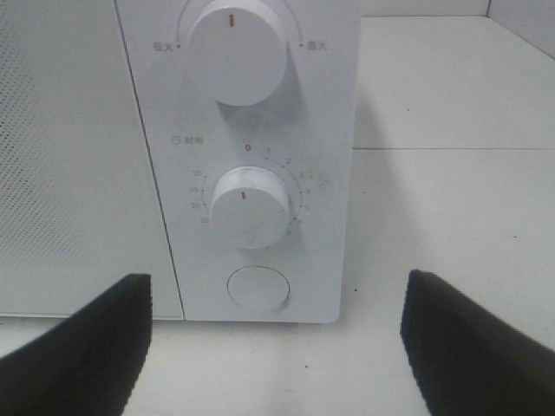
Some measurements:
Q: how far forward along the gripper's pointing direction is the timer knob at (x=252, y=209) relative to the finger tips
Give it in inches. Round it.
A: ~3in
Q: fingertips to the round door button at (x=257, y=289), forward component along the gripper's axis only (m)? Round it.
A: ~0.11m
